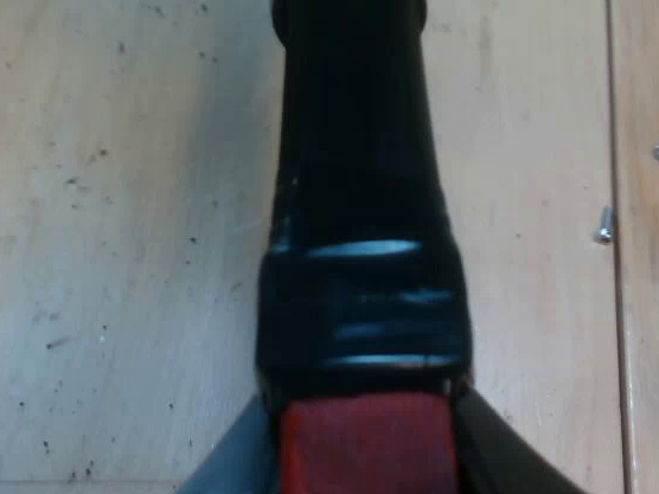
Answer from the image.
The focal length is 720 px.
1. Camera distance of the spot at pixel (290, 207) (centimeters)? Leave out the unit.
9.6
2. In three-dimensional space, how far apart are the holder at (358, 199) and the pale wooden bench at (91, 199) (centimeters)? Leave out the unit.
16.3
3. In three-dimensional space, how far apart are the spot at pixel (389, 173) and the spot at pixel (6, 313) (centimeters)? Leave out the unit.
16.8
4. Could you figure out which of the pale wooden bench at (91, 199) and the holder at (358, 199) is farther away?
pale wooden bench
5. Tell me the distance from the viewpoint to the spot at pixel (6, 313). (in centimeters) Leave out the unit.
22.3
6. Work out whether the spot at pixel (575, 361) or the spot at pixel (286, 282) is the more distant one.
spot at pixel (575, 361)
